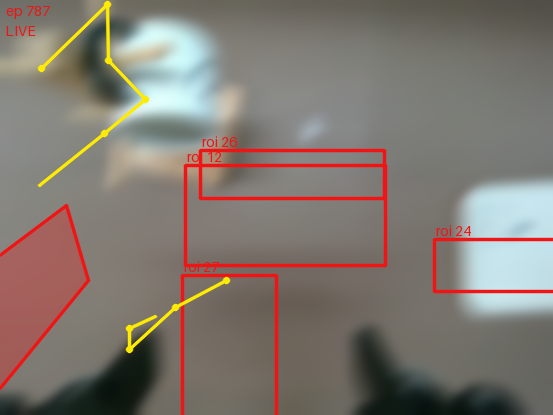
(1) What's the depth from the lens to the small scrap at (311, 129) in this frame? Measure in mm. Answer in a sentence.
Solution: The distance from the camera to the small scrap at (311, 129) is 558 millimetres.
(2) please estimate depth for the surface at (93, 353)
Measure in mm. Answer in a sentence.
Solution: The distance from the camera to the surface at (93, 353) is 596 millimetres.
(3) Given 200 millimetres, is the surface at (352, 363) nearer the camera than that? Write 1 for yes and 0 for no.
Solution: 0
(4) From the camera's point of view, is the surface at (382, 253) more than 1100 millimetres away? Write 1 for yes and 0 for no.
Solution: 0
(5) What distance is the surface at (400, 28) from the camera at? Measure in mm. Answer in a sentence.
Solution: The scene depth at the surface at (400, 28) is 543 millimetres.
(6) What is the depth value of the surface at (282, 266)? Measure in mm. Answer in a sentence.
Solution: The distance from the camera to the surface at (282, 266) is 576 millimetres.
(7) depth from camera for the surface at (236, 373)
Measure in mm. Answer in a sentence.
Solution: In camera coordinates, the surface at (236, 373) has a depth of 592 millimetres.
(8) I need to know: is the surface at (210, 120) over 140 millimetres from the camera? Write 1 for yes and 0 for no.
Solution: 1
